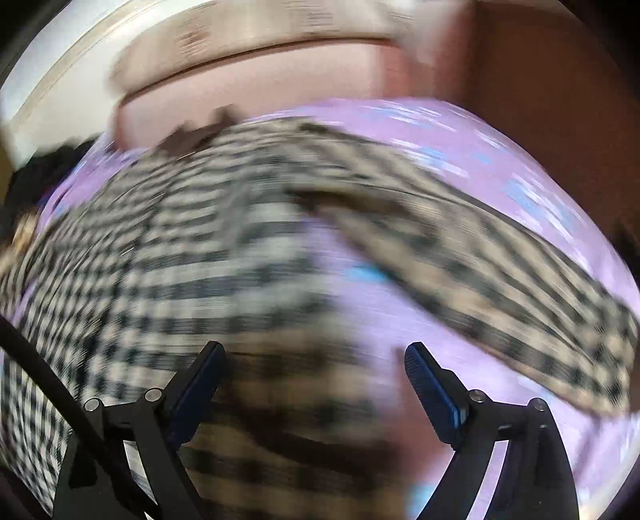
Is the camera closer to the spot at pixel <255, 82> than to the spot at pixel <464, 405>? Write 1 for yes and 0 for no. 0
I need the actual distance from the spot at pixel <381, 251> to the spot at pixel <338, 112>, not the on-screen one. Approximately 400 mm
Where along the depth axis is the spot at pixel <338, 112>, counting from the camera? Approximately 415 mm
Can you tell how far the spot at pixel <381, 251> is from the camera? Approximately 163 mm
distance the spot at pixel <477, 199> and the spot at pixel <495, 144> Approximately 261 mm
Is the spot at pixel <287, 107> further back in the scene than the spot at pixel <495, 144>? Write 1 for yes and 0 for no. 1
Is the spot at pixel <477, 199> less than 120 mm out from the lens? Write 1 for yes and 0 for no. 0
